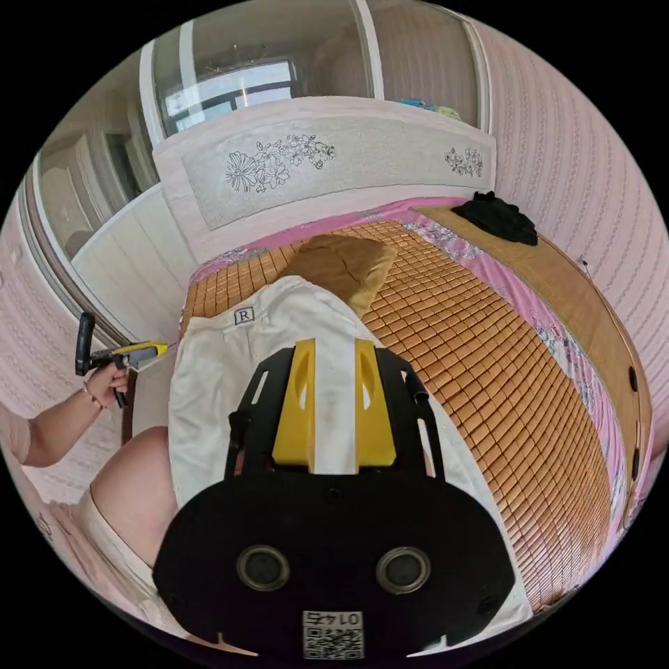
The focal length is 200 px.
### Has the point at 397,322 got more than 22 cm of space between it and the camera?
yep

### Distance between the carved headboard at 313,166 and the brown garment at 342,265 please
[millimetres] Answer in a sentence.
Taking depth into account, the carved headboard at 313,166 and the brown garment at 342,265 are 516 mm apart.

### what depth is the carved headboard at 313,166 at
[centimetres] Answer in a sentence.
Measured from the camera, the carved headboard at 313,166 is 58.1 cm away.

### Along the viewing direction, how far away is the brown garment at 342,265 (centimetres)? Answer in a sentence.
The camera sees the brown garment at 342,265 at a depth of 46.7 cm.

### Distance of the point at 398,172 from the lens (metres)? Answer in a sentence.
The distance from the camera to the point at 398,172 is 0.694 m.

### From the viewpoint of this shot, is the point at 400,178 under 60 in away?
yep

